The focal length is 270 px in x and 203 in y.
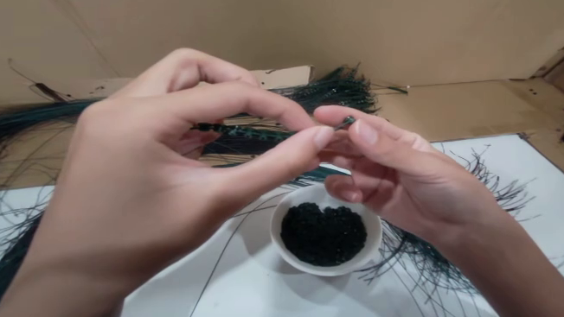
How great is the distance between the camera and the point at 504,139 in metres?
0.424

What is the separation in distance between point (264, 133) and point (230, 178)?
31 mm

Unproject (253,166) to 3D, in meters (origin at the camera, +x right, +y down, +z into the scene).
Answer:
(-0.010, 0.004, 0.105)

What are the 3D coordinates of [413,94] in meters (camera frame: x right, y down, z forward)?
(0.254, -0.162, 0.487)

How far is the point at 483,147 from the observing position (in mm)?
418

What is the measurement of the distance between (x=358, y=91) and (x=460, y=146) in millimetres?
205

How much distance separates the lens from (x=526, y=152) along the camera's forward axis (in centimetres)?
40.7

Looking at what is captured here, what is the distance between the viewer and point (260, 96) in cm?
10.3

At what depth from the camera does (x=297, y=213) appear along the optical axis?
0.340m

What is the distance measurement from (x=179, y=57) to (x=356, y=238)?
0.301 meters

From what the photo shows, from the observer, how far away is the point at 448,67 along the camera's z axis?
0.465 metres

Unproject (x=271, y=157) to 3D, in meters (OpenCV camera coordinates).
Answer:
(-0.004, -0.001, 0.106)

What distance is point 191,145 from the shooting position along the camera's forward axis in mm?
130

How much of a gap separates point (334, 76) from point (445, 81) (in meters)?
0.250

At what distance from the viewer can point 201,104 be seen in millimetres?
94

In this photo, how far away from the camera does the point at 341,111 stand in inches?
5.04
